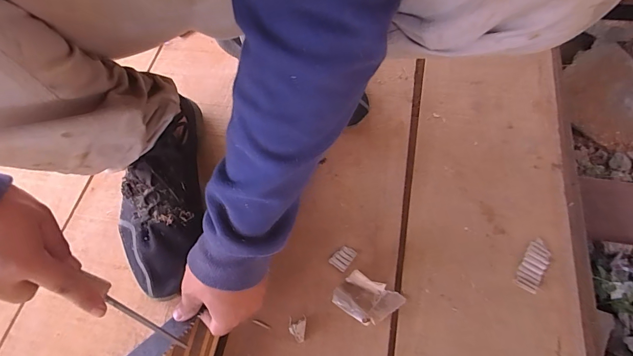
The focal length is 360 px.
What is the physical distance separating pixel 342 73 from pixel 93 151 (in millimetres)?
229

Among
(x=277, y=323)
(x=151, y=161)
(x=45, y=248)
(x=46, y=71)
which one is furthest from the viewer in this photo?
(x=277, y=323)

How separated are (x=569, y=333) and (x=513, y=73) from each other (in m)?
0.378

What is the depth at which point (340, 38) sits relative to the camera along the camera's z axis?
201 mm

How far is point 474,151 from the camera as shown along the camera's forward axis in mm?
497

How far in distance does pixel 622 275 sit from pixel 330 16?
1439 millimetres

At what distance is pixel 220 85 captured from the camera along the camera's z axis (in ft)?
1.762

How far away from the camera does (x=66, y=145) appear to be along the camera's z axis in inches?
10.81

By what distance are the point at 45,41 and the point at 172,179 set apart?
0.176m

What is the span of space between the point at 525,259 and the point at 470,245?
0.204 ft

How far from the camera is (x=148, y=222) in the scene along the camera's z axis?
1.289ft

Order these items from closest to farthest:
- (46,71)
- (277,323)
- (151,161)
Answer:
(46,71) < (151,161) < (277,323)

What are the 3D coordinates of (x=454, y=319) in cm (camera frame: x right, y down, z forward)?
(15.5, 16.0, 40.2)

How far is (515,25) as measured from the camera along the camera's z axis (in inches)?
9.12

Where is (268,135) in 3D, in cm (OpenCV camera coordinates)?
(-3.3, -3.0, 25.0)

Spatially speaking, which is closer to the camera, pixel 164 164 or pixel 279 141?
pixel 279 141

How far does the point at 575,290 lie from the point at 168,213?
46.1 cm

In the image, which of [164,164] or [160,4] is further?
[164,164]

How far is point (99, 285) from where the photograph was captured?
13.53 inches

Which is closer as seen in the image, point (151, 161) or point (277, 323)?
point (151, 161)

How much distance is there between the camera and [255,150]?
0.852 feet

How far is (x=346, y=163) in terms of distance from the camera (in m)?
0.524

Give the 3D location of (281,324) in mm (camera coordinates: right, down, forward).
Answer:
(-41, 171, 420)
